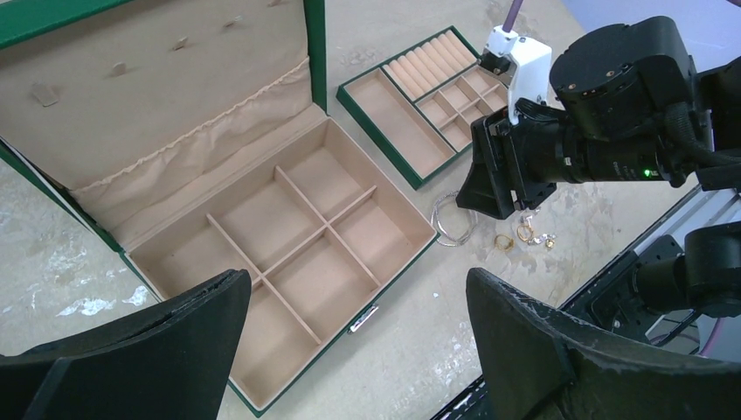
Q: If you ran np.fliplr on the photo, which side would the lid at (150, 87) appear on, right or left?
A) left B) right
A: B)
Q: Is the box at (168, 130) neither left of the centre nor in the exact middle of the photo?
A) no B) yes
A: A)
